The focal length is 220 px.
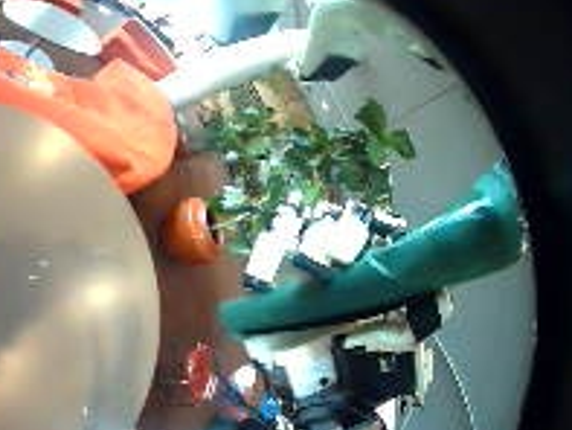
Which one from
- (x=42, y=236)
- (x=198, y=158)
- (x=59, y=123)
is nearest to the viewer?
(x=42, y=236)

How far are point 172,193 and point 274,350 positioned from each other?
8.800ft

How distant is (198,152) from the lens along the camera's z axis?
317.6 cm

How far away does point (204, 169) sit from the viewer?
4.04 metres

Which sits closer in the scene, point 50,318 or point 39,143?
point 50,318

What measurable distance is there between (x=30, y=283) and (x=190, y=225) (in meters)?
1.62

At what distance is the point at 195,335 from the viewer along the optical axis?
1.99 m

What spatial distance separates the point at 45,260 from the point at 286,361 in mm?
432

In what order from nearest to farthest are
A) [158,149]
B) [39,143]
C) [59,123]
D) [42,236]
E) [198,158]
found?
[42,236]
[39,143]
[59,123]
[158,149]
[198,158]

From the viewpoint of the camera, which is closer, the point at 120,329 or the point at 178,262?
the point at 120,329

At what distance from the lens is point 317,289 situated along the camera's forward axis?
124mm

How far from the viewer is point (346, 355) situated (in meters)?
0.12

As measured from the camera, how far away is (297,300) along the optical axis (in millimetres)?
128

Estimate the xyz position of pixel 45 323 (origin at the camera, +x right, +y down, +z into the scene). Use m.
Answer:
(-0.381, 0.154, 0.171)

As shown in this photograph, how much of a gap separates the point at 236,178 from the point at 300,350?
527.8 cm

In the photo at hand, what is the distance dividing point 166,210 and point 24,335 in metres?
2.24

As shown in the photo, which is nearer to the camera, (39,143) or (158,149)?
(39,143)

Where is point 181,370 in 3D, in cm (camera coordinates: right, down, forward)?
(-83.4, 142.6, 153.0)

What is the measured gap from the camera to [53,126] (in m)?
0.35

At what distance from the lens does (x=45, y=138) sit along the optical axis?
31.5 cm

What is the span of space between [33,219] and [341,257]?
0.47 m

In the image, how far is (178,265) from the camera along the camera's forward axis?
6.768 feet

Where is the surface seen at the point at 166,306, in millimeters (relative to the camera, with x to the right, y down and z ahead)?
(-1000, 785, 1630)
